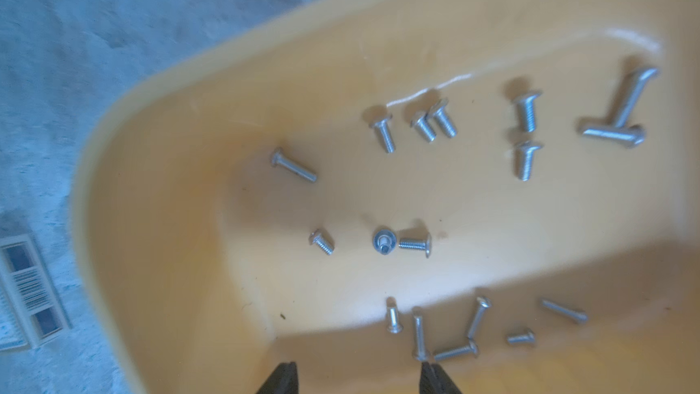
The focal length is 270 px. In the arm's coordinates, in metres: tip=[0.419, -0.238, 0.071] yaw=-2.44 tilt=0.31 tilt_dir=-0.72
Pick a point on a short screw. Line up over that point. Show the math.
Short screw: pixel (526, 146)
Where the gripper would land: (365, 303)
Gap right in the picture ≈ 0.074 m
Gap up in the picture ≈ 0.075 m
Picture right, in the arm's axes = (cos(yaw), sin(yaw)) = (cos(-2.44), sin(-2.44)) = (-0.764, -0.645)
Picture up, in the arm's axes = (-sin(yaw), cos(yaw)) = (0.645, -0.764)
Move = gap right × picture right + gap up × picture up = 0.074 × (-0.764, -0.645) + 0.075 × (0.645, -0.764) = (-0.008, -0.105) m
Target = tip + move = (0.419, -0.238) + (-0.008, -0.105) = (0.411, -0.343) m
Distance to move = √((-0.008)² + (-0.105)²) = 0.105 m
Lined up already (within 0.02 m)? 0.105 ≥ 0.02, so no
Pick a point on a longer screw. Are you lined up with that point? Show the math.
Longer screw: pixel (483, 303)
Where the gripper would land: (365, 303)
Gap right in the picture ≈ 0.060 m
Gap up in the picture ≈ 0.003 m
Picture right, in the arm's axes = (cos(yaw), sin(yaw)) = (cos(-2.44), sin(-2.44)) = (-0.764, -0.645)
Picture up, in the arm's axes = (-sin(yaw), cos(yaw)) = (0.645, -0.764)
Move = gap right × picture right + gap up × picture up = 0.060 × (-0.764, -0.645) + 0.003 × (0.645, -0.764) = (-0.044, -0.041) m
Target = tip + move = (0.419, -0.238) + (-0.044, -0.041) = (0.375, -0.279) m
Distance to move = √((-0.044)² + (-0.041)²) = 0.060 m
Lined up (within 0.02 m)? 0.060 ≥ 0.02, so no
